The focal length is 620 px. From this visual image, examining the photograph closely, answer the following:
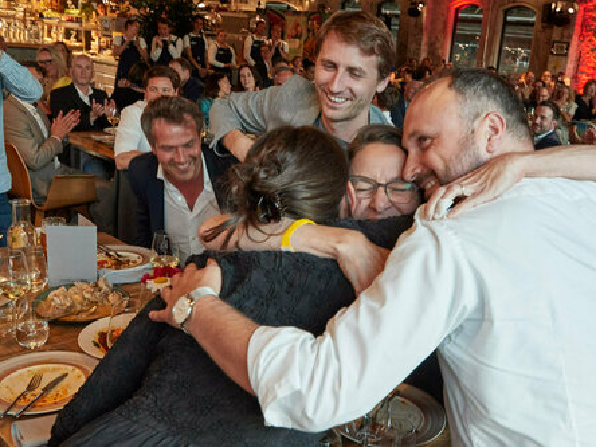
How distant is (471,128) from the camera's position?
52.1 inches

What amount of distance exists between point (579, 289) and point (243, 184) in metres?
0.67

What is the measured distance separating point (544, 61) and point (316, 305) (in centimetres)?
1515

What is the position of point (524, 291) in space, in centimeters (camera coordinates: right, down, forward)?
(39, 12, 105)

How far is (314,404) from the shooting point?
38.6 inches

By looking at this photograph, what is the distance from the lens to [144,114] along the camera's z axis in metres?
2.82

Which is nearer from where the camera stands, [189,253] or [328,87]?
[328,87]

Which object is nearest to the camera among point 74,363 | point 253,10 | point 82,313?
point 74,363

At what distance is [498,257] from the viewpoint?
1042 mm

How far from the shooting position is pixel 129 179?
122 inches

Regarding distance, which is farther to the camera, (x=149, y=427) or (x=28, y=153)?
(x=28, y=153)

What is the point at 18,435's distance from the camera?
4.37 feet

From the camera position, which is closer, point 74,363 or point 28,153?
point 74,363

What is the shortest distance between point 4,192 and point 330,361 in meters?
3.01

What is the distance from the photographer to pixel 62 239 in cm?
210

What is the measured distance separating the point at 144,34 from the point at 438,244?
928 centimetres

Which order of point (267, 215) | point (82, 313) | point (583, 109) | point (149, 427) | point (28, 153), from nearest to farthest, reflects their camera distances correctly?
point (149, 427), point (267, 215), point (82, 313), point (28, 153), point (583, 109)

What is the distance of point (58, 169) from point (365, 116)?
3.20 m

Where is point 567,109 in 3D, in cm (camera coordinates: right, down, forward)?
(416, -176, 951)

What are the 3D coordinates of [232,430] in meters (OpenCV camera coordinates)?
(-0.11, 0.36, 1.07)

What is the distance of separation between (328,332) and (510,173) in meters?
0.48

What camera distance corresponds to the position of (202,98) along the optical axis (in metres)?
6.45

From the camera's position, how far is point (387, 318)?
0.99 m
